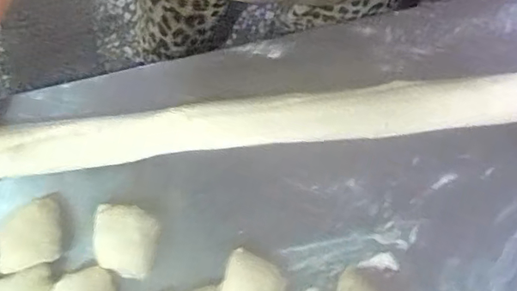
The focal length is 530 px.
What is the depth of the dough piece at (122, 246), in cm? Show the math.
Opposite edges: (126, 204), (126, 278)
True size ≈ 5.8 cm
Size in pixels = 278 − 204 = 74 px
Distance = focal length × true size ÷ size in pixels = 530 × 5.8 ÷ 74 = 41.5 cm
